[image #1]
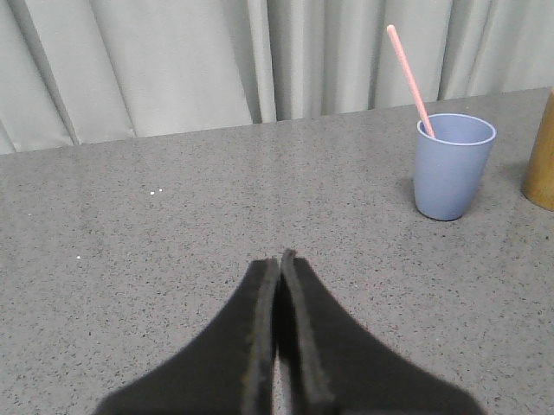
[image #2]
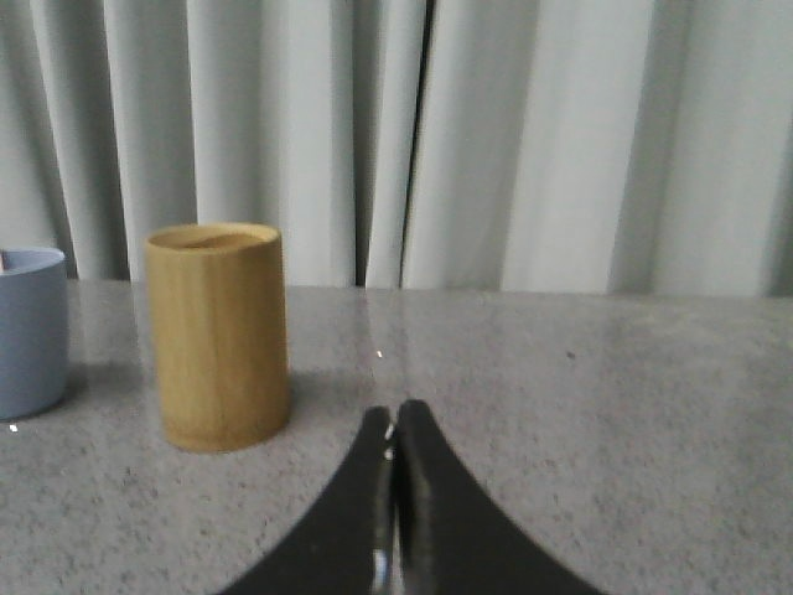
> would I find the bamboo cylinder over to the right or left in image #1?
Right
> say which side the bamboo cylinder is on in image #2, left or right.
Left
